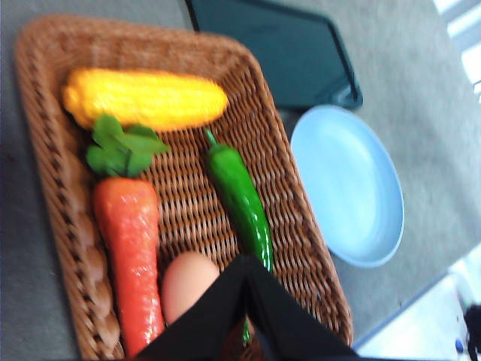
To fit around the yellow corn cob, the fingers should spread four centimetres.
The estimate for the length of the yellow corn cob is thirteen centimetres.
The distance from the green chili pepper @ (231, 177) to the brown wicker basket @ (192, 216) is five centimetres.
